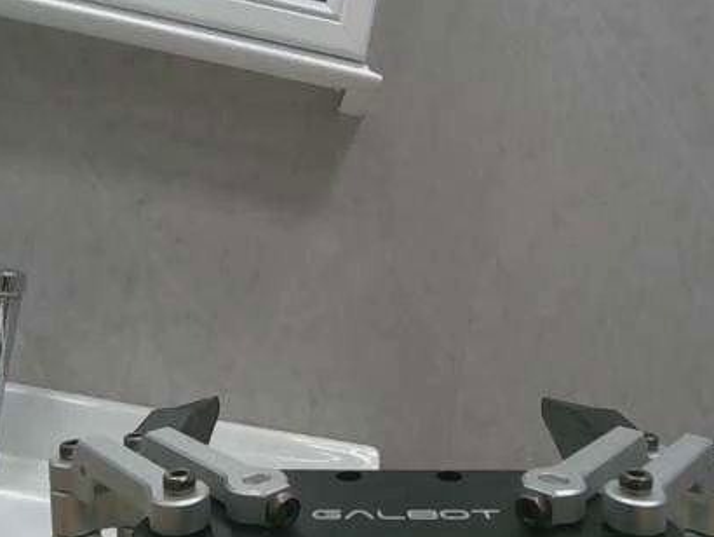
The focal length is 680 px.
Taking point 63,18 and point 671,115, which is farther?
point 671,115

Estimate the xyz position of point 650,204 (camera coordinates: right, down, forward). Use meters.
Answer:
(0.348, -0.076, 0.809)

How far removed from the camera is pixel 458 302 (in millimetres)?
779

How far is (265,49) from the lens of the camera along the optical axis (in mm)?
644

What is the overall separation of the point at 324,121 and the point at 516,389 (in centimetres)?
37.5

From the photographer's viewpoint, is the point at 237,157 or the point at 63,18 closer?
the point at 63,18

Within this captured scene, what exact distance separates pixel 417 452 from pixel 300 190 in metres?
0.32

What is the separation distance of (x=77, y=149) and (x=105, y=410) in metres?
0.28

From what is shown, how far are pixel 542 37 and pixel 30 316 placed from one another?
658 mm

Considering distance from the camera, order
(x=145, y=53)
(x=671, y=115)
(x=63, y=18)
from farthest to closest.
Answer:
(x=671, y=115) > (x=145, y=53) > (x=63, y=18)

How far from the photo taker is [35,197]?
725 mm

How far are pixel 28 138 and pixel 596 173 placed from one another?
0.64 m

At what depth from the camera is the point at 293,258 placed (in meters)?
0.76

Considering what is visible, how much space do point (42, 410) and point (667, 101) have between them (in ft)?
2.59

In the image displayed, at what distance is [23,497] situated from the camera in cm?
60.2

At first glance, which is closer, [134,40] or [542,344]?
[134,40]

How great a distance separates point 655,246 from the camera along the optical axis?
808 millimetres

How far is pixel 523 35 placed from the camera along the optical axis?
798 millimetres

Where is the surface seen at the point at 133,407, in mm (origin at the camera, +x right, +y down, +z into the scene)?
(-239, 148, 726)

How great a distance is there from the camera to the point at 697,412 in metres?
0.81

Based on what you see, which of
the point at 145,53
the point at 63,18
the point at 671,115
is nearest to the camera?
the point at 63,18

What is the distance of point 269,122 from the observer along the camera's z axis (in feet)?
2.49

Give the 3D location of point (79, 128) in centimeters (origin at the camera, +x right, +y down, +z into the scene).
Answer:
(-30.2, -15.3, 73.2)
